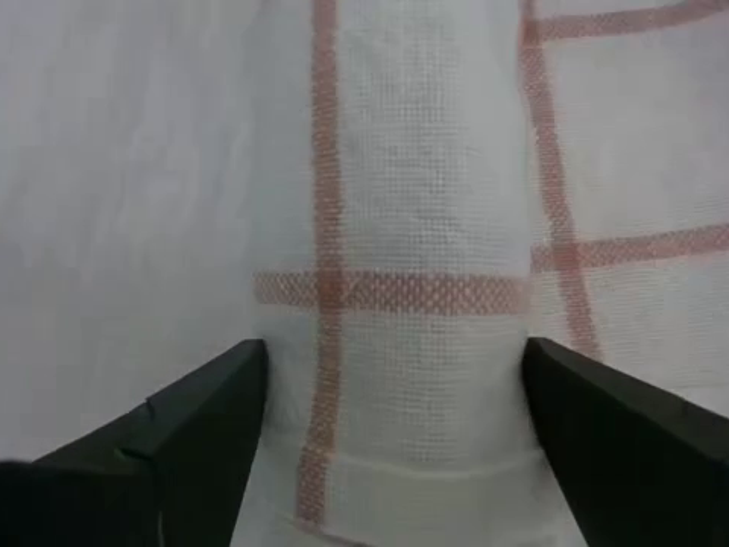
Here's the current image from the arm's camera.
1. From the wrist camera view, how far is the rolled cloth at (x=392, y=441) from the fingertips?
About 1.8 cm.
